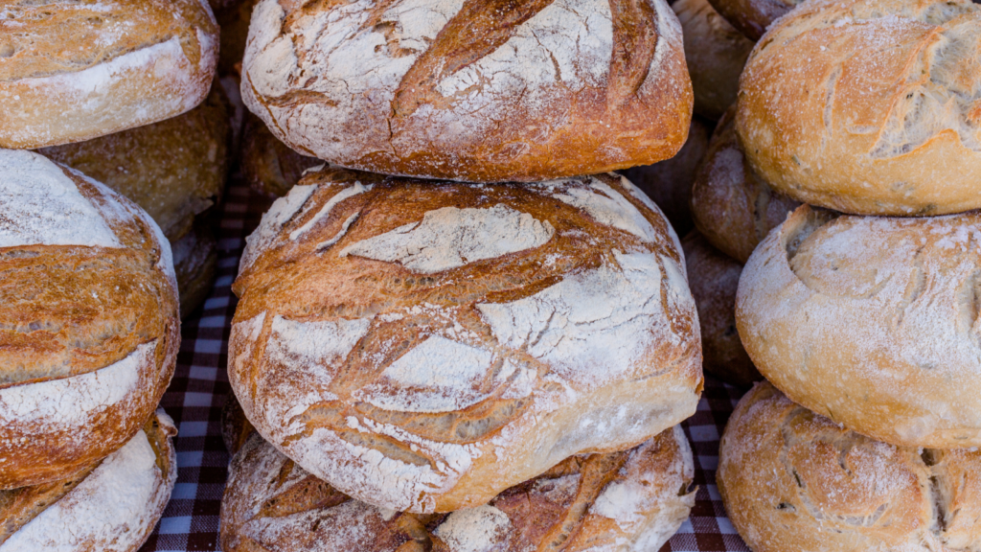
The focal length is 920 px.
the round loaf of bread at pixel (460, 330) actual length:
26 centimeters
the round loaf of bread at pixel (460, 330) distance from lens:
49 centimeters
